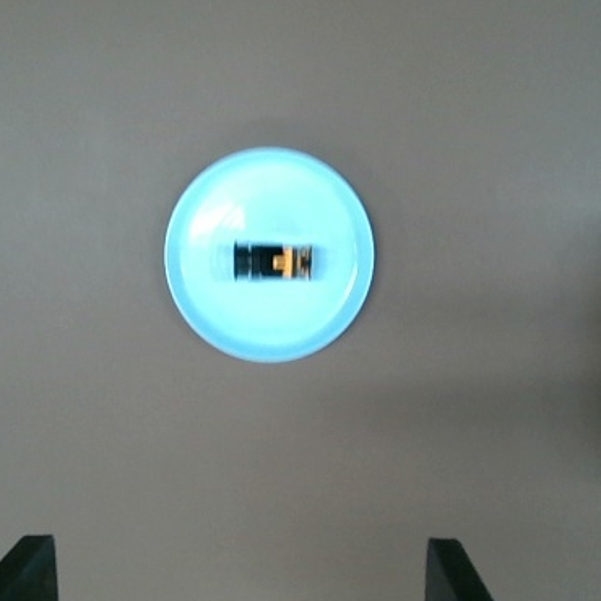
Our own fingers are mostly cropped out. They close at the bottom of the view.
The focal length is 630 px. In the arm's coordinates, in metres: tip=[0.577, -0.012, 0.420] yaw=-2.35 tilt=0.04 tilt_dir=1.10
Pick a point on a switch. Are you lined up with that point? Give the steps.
Switch: at (278, 262)
Spot straight below the gripper: (286, 358)
Error right in the image ≈ -0.005 m
Error up in the image ≈ 0.086 m
Image right, in the arm's axes = (cos(yaw), sin(yaw)) = (cos(-2.35), sin(-2.35)) = (-0.703, -0.711)
Image up, in the arm's axes = (-sin(yaw), cos(yaw)) = (0.711, -0.703)
Move = error right × image right + error up × image up = -0.005 × (-0.703, -0.711) + 0.086 × (0.711, -0.703) = (0.065, -0.057) m
Target = tip + move = (0.577, -0.012) + (0.065, -0.057) = (0.642, -0.069) m
Length of the move = √(0.065² + (-0.057)²) = 0.086 m
Lined up (within 0.02 m)? 0.086 ≥ 0.02, so no
